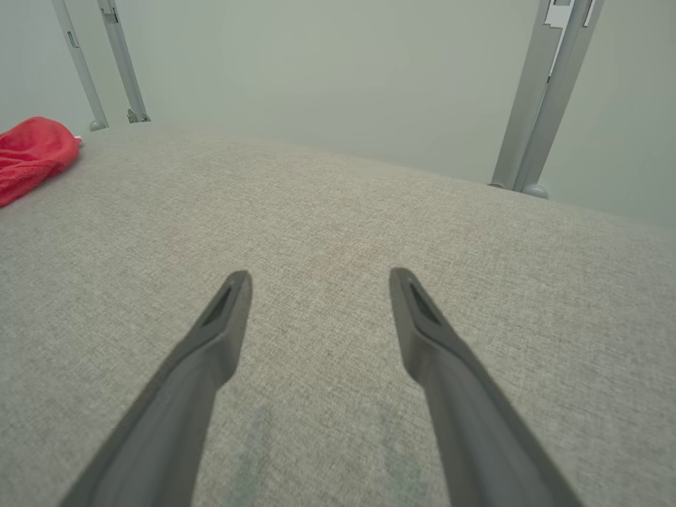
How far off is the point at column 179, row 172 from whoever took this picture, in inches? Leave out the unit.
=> 13
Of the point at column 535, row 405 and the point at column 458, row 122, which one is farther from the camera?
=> point at column 458, row 122
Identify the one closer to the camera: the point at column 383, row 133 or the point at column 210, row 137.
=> point at column 210, row 137
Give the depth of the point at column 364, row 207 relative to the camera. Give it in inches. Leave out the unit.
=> 11
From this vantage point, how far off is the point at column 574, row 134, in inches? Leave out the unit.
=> 21
